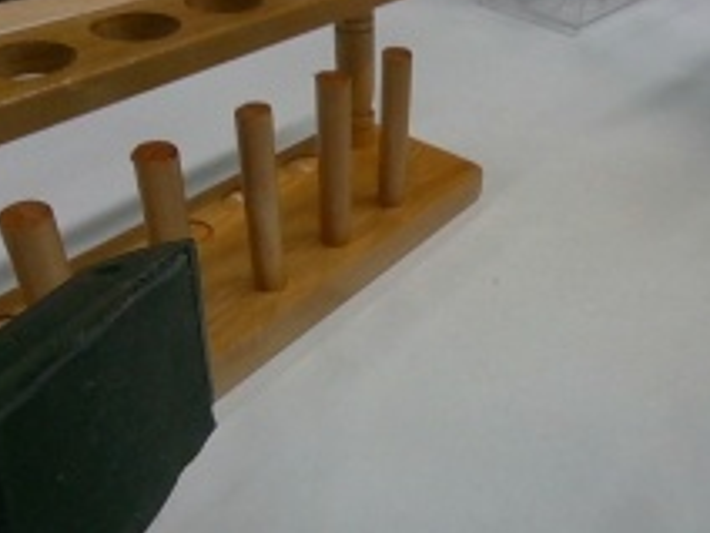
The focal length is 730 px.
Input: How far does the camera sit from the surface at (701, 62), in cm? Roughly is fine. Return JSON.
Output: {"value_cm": 41}
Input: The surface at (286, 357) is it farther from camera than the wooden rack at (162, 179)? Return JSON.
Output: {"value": true}
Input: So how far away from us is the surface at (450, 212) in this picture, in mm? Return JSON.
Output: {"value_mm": 278}
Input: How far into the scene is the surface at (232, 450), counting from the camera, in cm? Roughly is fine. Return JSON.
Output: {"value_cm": 20}
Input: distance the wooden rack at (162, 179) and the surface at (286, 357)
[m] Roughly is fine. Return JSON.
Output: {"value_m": 0.07}
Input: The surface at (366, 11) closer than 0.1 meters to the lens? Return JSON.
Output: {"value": false}
